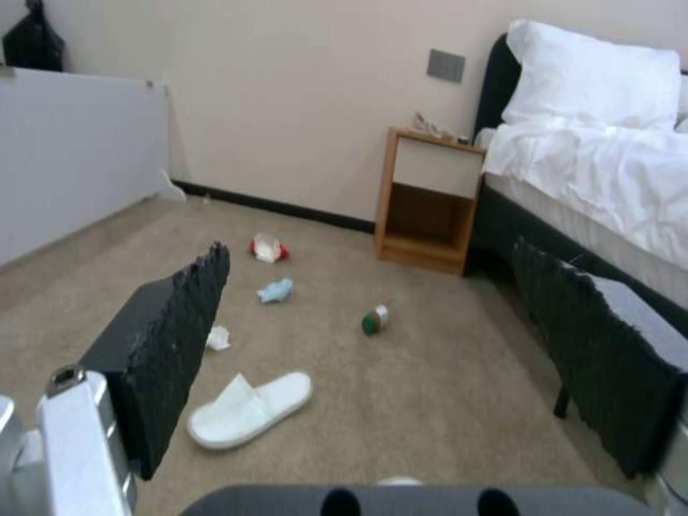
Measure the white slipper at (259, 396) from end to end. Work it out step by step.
Real size ≈ 24.8 cm
Opposite edges: (194, 439), (298, 372)
Size in pixels = √((298 − 194)² + (439 − 372)²) = 124 px
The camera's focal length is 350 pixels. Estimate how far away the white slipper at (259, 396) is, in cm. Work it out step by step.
Depth = focal length × real size / size in pixels = 350 × 24.8 / 124 = 70.0 cm
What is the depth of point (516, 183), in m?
1.21
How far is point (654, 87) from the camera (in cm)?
145.2
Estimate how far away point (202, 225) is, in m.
1.55
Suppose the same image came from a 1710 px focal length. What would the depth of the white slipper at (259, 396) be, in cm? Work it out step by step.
Depth = focal length × real size / size in pixels = 1710 × 24.8 / 124 = 342.0 cm
